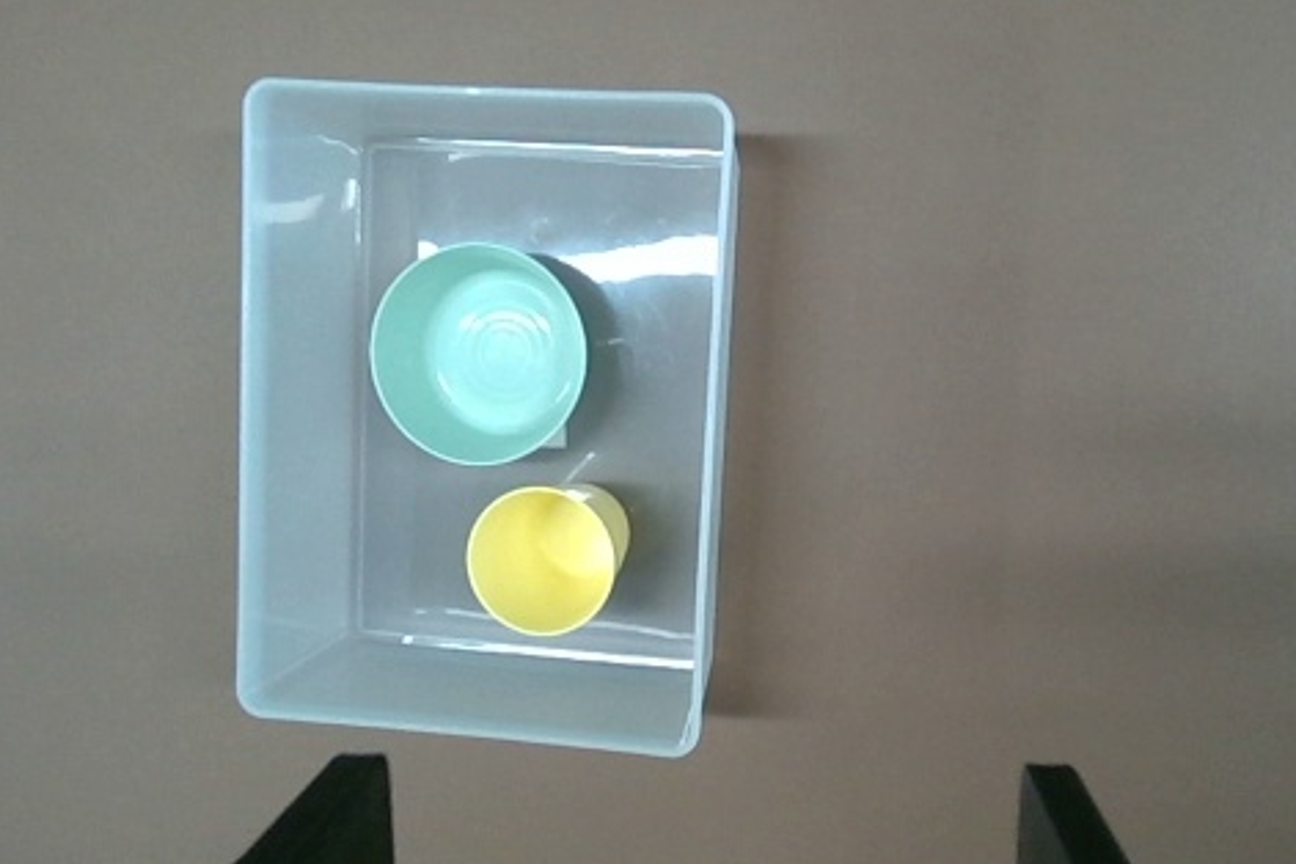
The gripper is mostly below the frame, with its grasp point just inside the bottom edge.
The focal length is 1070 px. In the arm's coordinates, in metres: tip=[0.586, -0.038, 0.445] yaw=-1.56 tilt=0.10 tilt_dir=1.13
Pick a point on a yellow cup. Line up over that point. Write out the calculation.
Yellow cup: at (543, 546)
Spot straight below the gripper: (831, 493)
Offset right in the image ≈ -0.155 m
Offset up in the image ≈ -0.023 m
Image right, in the arm's axes = (cos(yaw), sin(yaw)) = (cos(-1.56), sin(-1.56)) = (0.011, -1.000)
Image up, in the arm's axes = (-sin(yaw), cos(yaw)) = (1.000, 0.011)
Move = offset right × image right + offset up × image up = -0.155 × (0.011, -1.000) + (-0.023) × (1.000, 0.011) = (-0.025, 0.155) m
Goal = tip + move = (0.586, -0.038) + (-0.025, 0.155) = (0.561, 0.117) m
Length of the move = √((-0.025)² + 0.155²) = 0.157 m
Lined up already (within 0.02 m)? 0.157 ≥ 0.02, so no
